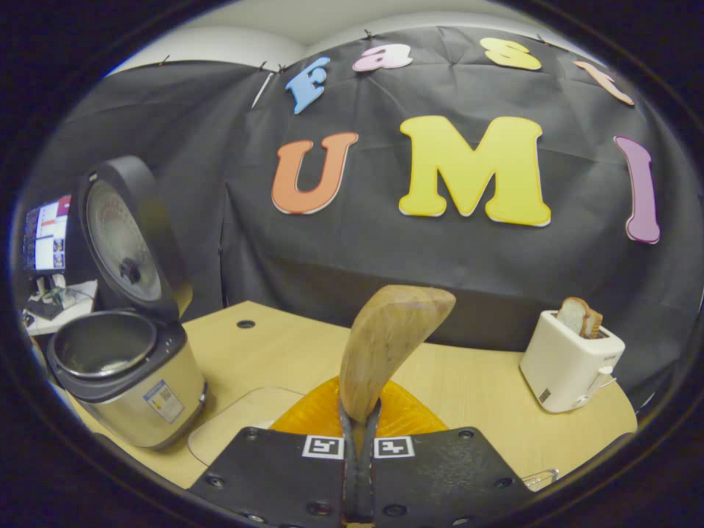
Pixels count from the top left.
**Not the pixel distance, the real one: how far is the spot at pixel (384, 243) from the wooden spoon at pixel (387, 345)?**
about 0.537 metres

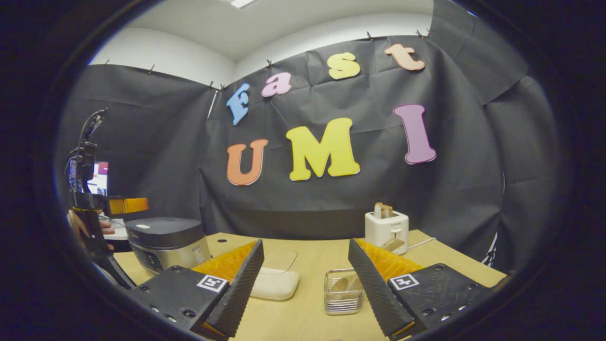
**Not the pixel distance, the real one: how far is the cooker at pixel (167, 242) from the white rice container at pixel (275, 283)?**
about 0.286 metres

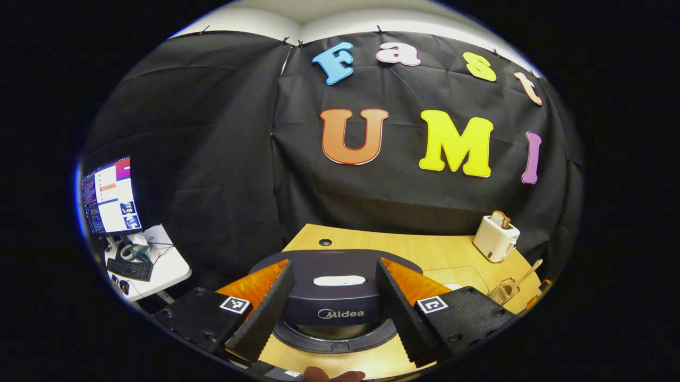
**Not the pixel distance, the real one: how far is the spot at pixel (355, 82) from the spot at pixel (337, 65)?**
about 0.172 metres

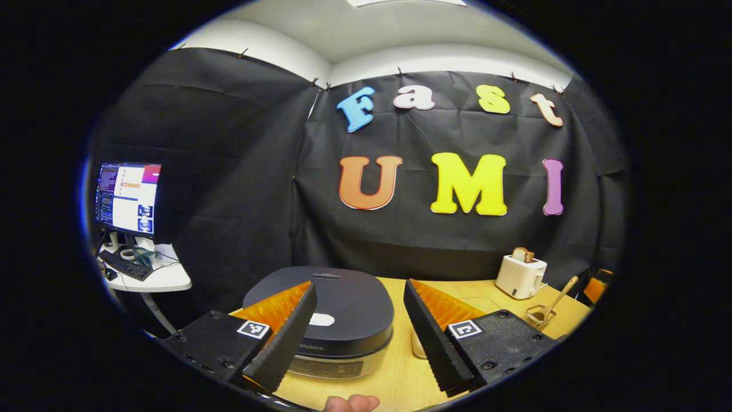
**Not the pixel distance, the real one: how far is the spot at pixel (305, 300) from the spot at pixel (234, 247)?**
about 0.824 metres

